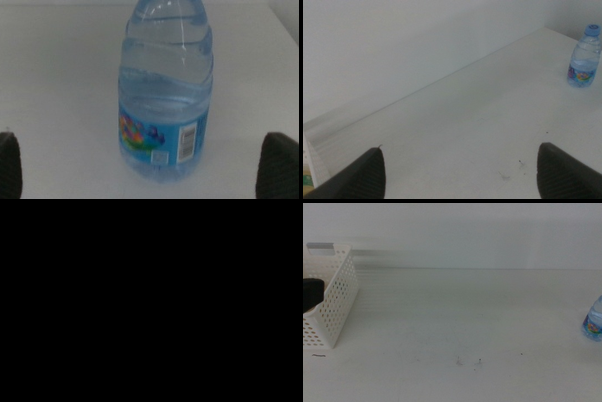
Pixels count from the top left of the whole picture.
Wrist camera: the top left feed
the bottle at pixel (166, 67) horizontal side vs hand:
Right.
forward reach from the jaw tips to the bottle at pixel (166, 67):
13 cm.
